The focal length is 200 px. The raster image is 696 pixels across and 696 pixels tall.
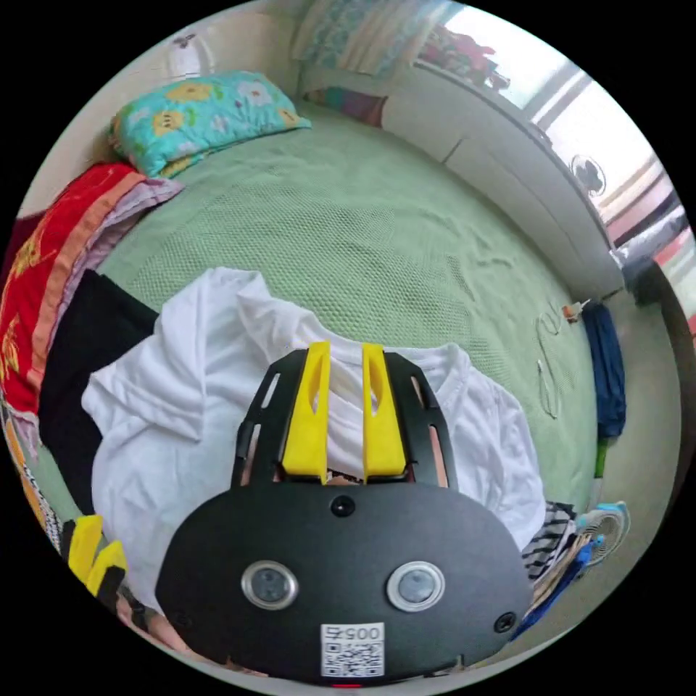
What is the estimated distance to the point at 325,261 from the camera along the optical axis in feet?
0.787

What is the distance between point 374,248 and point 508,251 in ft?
1.770

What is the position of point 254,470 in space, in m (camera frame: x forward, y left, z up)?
(0.056, 0.032, -0.040)

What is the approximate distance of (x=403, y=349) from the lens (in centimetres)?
22.0

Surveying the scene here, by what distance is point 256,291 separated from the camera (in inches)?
7.09

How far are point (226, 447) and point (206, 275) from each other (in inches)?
7.15

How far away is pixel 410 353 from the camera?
220 mm

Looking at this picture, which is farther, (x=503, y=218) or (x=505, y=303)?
(x=503, y=218)

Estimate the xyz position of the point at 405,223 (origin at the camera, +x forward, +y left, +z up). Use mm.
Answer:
(317, -100, 231)

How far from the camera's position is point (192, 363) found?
15.2cm

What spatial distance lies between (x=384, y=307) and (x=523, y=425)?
29.0cm

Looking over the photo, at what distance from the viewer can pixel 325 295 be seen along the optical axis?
0.725 feet

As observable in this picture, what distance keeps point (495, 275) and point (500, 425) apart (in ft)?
1.159

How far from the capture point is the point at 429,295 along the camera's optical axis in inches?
10.66

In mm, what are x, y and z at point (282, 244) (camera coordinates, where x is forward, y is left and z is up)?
(231, 88, 137)

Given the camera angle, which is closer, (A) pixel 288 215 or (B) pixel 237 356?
(B) pixel 237 356

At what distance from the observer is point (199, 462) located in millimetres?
132

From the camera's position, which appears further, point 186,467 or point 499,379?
point 499,379

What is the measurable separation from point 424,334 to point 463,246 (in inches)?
11.37

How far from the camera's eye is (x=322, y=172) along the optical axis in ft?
1.014

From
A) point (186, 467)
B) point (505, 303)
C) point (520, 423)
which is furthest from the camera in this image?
point (505, 303)

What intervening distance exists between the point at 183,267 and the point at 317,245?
17.6 centimetres

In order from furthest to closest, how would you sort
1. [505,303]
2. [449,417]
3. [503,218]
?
[503,218] > [505,303] > [449,417]
